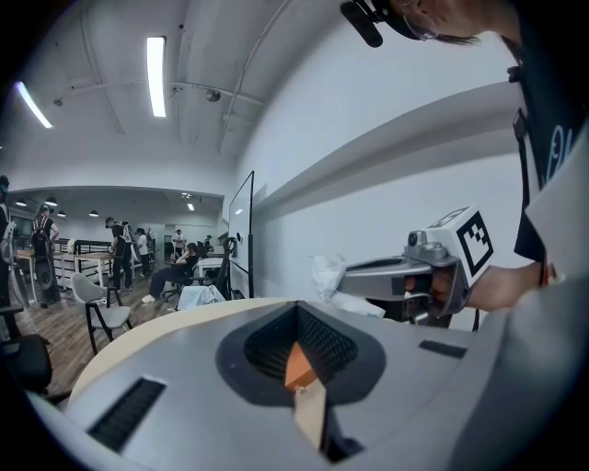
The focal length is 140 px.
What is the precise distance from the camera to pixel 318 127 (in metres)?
0.66

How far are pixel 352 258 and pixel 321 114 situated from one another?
82.4 centimetres

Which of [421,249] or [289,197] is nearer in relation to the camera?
[421,249]

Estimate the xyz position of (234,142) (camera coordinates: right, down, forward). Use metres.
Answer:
(-1.239, -1.902, 2.383)

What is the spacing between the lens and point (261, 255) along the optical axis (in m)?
1.65

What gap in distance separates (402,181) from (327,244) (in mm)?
510

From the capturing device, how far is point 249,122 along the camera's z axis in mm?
1883

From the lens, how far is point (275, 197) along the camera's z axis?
3.932 feet

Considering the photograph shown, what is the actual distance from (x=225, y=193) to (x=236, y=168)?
618 millimetres

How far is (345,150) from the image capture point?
0.55m

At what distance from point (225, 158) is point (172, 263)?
8.139ft

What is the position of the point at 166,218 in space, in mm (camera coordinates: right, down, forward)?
(-4476, -585, 3778)

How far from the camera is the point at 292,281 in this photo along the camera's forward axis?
1106mm

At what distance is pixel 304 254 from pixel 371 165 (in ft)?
2.30

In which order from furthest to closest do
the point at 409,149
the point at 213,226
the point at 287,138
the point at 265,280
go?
the point at 213,226
the point at 265,280
the point at 287,138
the point at 409,149

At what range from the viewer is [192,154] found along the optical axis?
2.32m

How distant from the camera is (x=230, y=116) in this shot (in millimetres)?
1643

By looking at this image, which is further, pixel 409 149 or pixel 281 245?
pixel 281 245

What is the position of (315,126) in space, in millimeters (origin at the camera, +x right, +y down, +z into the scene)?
(116, -633, 680)

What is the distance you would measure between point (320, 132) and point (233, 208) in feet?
5.16

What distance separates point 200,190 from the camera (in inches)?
96.31

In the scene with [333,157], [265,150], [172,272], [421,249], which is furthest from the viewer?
[172,272]

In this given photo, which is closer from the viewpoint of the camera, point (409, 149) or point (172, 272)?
point (409, 149)
